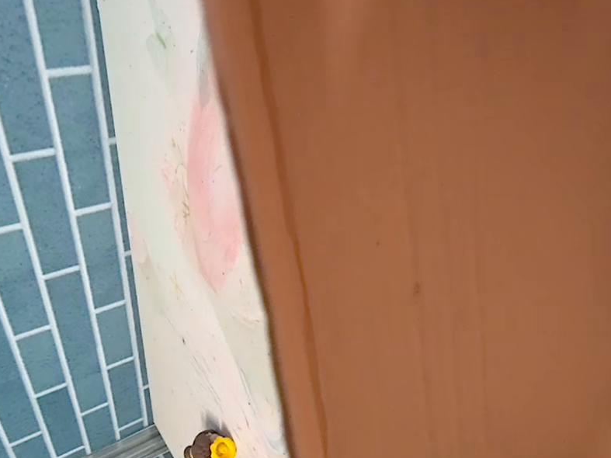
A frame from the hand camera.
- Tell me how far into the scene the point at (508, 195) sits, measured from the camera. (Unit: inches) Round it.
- Its depth is about 5 inches.
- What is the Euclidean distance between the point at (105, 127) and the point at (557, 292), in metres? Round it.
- 0.47 metres or so.
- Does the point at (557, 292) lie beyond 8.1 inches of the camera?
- No.
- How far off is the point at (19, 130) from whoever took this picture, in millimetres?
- 480 millimetres.
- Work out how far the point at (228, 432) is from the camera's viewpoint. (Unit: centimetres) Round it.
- Close to 47 centimetres.
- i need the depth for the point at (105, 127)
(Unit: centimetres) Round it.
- 52 centimetres from the camera.
